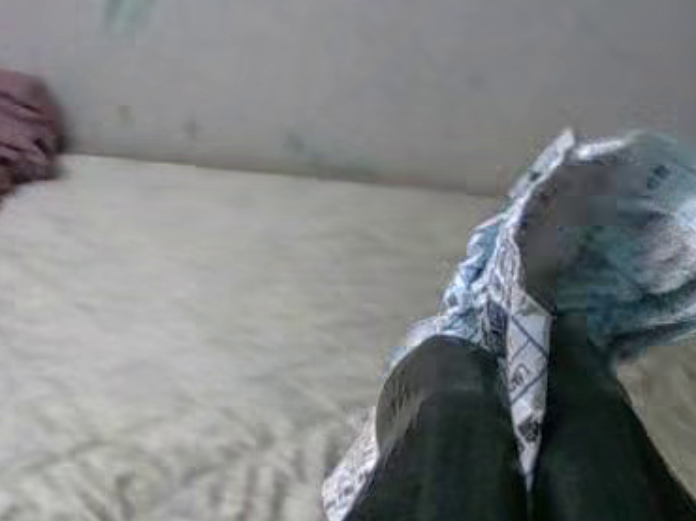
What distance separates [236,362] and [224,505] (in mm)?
217

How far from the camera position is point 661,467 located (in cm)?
6.4

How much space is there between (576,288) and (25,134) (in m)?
1.311

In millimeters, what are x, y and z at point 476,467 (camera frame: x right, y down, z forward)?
(11, 17, 61)

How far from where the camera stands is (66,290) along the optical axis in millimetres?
958

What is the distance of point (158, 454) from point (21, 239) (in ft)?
1.643

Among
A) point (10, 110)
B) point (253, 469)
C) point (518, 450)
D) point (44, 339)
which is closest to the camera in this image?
point (518, 450)

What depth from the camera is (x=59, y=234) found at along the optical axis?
1096mm

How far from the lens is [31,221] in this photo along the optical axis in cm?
113.6

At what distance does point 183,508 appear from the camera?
2.092 ft

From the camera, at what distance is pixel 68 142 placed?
1.423 metres

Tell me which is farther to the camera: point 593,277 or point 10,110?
point 10,110

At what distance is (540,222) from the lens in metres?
0.093

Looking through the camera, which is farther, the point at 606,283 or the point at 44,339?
the point at 44,339

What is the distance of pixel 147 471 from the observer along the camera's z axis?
679 mm

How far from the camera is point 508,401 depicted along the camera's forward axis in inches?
2.78

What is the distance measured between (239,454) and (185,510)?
80 millimetres

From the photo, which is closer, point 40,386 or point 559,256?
point 559,256

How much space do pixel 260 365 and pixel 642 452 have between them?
0.784 meters

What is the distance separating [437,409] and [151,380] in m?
0.771

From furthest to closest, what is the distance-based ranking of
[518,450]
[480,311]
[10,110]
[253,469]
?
[10,110], [253,469], [480,311], [518,450]

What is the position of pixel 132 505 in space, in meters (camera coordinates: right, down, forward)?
(-0.176, 0.202, 0.641)

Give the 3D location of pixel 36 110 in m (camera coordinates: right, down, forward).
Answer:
(-0.504, -0.243, 1.335)
